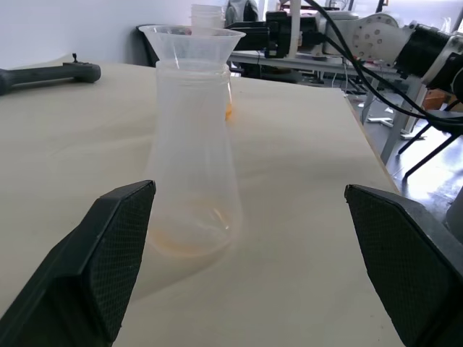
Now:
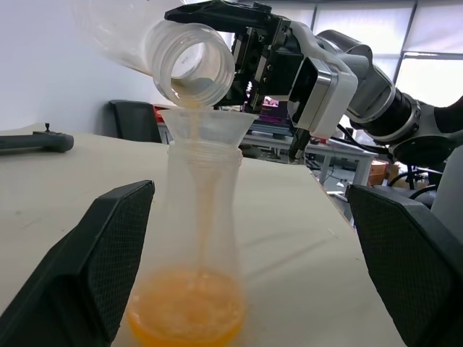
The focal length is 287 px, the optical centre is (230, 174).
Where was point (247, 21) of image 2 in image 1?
moved
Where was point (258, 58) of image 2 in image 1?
out of view
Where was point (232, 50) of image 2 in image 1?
out of view
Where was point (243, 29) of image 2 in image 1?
out of view
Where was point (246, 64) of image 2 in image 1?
out of view
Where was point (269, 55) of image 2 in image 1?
out of view
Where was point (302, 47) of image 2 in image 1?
out of view
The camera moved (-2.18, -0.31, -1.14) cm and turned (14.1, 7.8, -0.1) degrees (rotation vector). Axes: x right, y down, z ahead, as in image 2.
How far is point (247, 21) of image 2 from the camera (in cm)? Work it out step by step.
Match in image 1: it moved, so can't triangulate
Estimated depth ≈ 18.6 cm
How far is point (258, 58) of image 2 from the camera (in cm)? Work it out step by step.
Match in image 1: out of view, so can't triangulate
Estimated depth ≈ 20.5 cm
